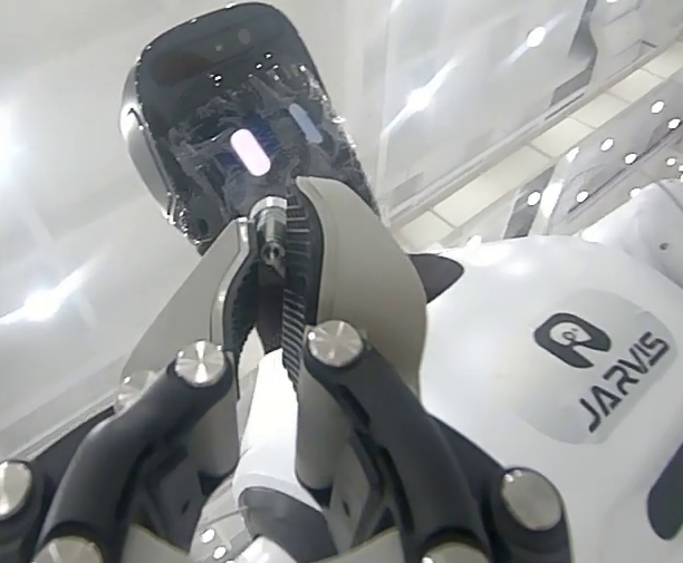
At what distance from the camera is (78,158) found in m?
3.139

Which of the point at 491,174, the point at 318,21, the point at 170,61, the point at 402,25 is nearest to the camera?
the point at 170,61

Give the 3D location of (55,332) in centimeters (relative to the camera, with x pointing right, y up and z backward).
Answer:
(-212.3, -41.4, -382.6)

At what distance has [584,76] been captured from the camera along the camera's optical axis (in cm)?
591.2

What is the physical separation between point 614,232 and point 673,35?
23.136 ft

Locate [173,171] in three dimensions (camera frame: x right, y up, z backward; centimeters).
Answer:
(-11.2, 7.6, -35.7)

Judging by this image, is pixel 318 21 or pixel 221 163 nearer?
pixel 221 163

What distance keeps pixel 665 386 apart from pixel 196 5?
337.4 centimetres

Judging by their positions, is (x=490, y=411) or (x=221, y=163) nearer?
(x=490, y=411)

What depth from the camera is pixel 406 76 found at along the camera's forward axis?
14.533 feet

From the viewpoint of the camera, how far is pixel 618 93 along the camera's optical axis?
5970 millimetres

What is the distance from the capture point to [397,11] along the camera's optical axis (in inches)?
156.34

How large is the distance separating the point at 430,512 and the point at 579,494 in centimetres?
21.3

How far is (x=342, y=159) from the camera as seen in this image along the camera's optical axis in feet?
1.245

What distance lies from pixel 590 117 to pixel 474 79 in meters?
1.681

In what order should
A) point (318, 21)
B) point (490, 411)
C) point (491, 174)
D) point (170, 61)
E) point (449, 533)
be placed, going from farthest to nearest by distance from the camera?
1. point (491, 174)
2. point (318, 21)
3. point (170, 61)
4. point (490, 411)
5. point (449, 533)

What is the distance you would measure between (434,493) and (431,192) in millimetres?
5716

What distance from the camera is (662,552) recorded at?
0.862 feet

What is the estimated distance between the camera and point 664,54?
596.4 centimetres

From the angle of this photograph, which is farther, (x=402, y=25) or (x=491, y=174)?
(x=491, y=174)

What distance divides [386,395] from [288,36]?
14.63 inches

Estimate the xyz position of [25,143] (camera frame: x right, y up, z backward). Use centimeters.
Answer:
(-185.8, 81.6, -287.7)

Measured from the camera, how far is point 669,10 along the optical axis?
228.13 inches
